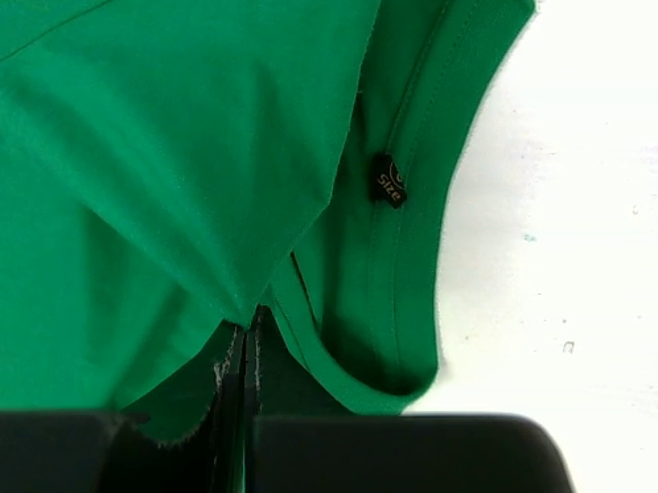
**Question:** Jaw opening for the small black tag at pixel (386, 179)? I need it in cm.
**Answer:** 1.2

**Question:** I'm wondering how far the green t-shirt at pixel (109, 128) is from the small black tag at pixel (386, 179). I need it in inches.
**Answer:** 4.3

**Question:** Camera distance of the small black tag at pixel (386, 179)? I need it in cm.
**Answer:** 19.1

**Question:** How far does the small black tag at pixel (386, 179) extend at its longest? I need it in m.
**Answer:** 0.017

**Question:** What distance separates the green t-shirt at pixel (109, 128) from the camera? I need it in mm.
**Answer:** 205

